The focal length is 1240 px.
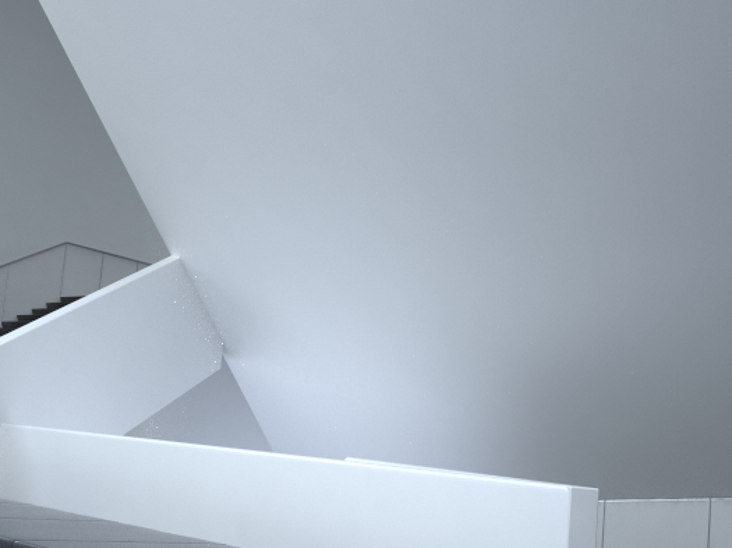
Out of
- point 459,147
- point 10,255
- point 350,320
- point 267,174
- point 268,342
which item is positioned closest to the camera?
point 459,147

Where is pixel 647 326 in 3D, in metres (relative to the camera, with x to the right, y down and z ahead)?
(2.44, 0.46, 11.08)

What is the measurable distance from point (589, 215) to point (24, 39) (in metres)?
15.7

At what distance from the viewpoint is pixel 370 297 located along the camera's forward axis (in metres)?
14.5

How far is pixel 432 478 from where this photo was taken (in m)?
9.35

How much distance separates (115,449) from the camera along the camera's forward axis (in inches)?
488

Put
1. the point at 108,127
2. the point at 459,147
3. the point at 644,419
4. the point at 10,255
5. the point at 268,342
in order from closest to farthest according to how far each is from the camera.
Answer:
1. the point at 459,147
2. the point at 644,419
3. the point at 108,127
4. the point at 268,342
5. the point at 10,255

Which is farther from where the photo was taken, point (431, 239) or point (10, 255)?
point (10, 255)

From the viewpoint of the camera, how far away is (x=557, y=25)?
913 cm

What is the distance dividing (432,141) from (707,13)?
357cm

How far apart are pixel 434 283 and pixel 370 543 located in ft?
13.4

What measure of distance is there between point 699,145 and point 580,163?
1236 millimetres

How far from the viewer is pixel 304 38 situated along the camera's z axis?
11521 mm

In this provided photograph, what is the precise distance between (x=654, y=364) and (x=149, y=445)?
481 cm

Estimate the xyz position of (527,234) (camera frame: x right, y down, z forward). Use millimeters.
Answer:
(1445, -351, 11333)

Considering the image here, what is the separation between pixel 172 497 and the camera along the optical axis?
11.6 metres

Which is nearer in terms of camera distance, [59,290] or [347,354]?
[347,354]

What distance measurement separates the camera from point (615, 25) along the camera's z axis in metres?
8.73

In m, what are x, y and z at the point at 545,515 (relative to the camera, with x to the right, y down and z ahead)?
(1.22, 1.65, 8.59)

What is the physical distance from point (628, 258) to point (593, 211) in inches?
20.4

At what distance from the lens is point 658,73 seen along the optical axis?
28.8 feet

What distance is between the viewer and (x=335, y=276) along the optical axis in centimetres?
1478

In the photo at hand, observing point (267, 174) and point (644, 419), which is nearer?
point (644, 419)
